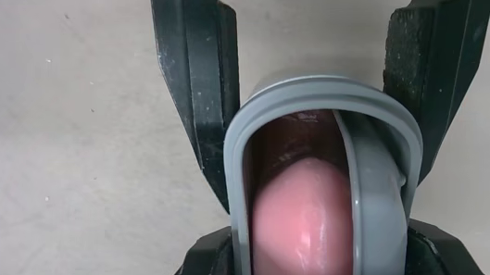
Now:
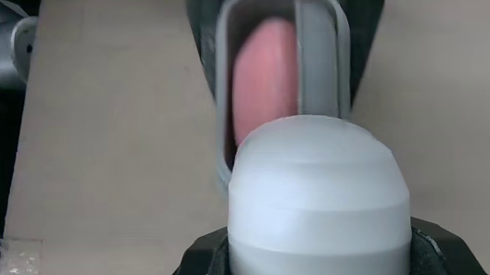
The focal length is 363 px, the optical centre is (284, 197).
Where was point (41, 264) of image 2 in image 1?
out of view
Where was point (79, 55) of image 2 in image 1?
out of view
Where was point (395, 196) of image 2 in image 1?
moved
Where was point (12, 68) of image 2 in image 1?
out of view
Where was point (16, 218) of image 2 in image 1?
out of view
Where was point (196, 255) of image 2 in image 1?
on the gripper
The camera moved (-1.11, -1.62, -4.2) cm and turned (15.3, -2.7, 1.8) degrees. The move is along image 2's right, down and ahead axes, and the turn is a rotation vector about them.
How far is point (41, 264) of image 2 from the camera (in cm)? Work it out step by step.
Same point in image 1: out of view, so can't triangulate
Depth by eye: about 20.8 cm
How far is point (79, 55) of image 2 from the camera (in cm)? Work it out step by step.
Same point in image 1: out of view, so can't triangulate
Depth by eye: about 22.3 cm
